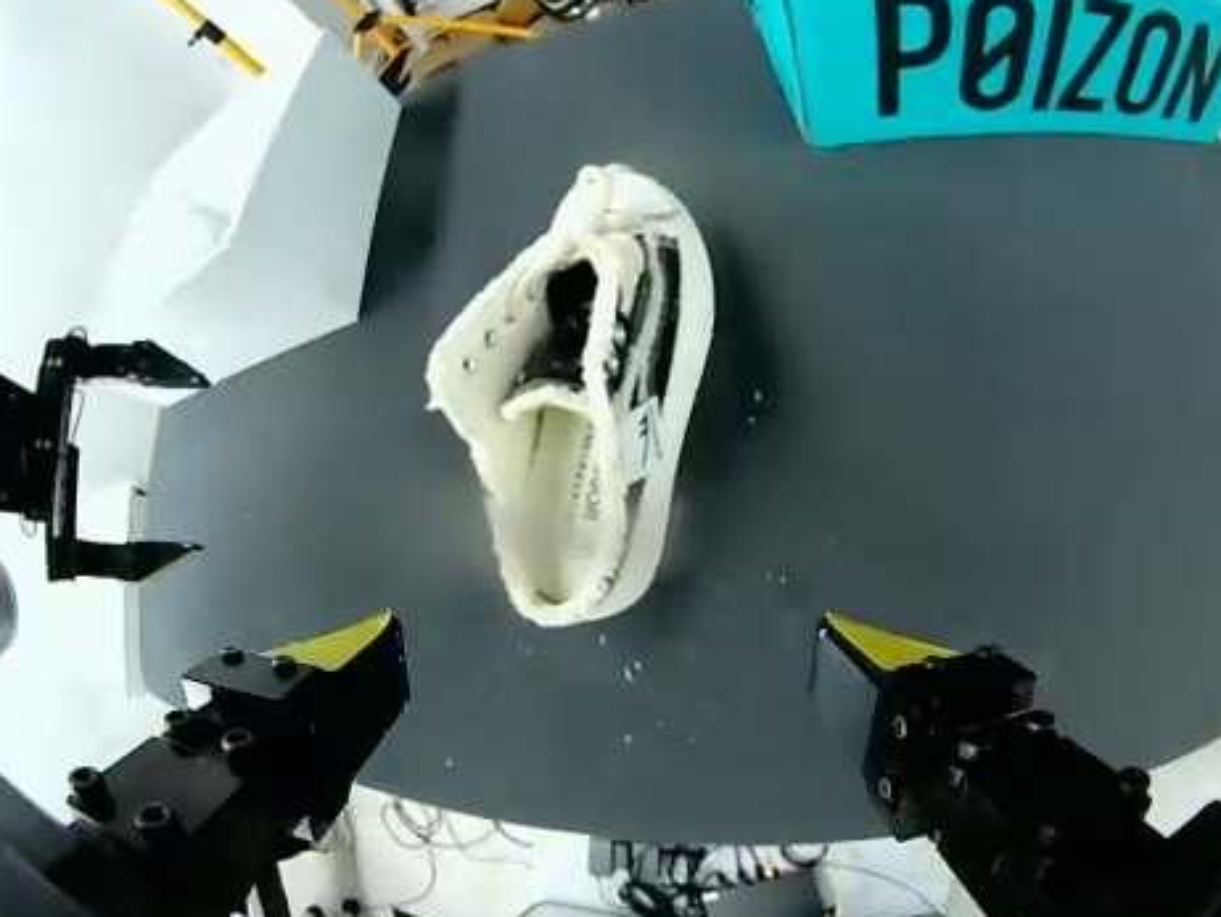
width (the shoe at (580, 400)) (cm): 13.5
the shoe at (580, 400) distance from viewpoint (cm): 24.3
